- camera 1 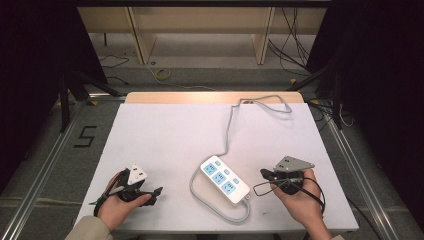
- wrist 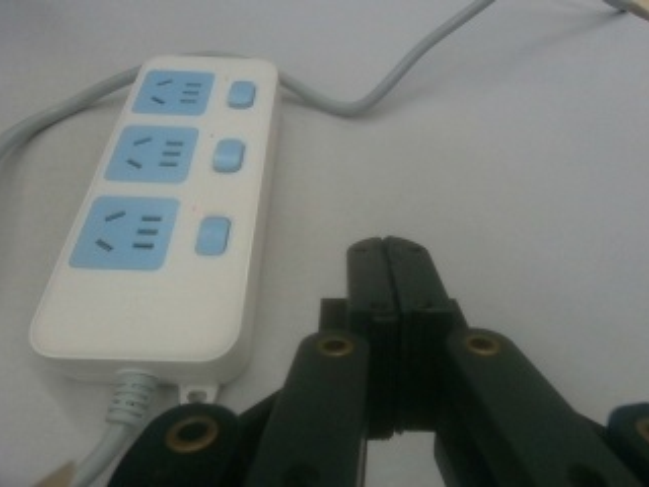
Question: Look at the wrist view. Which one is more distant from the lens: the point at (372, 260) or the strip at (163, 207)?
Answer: the strip at (163, 207)

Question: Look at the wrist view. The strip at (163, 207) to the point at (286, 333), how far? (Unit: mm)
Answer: 71mm

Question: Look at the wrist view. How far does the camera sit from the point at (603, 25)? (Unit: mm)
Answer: 322mm

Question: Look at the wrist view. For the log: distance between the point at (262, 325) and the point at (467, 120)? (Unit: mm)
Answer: 170mm

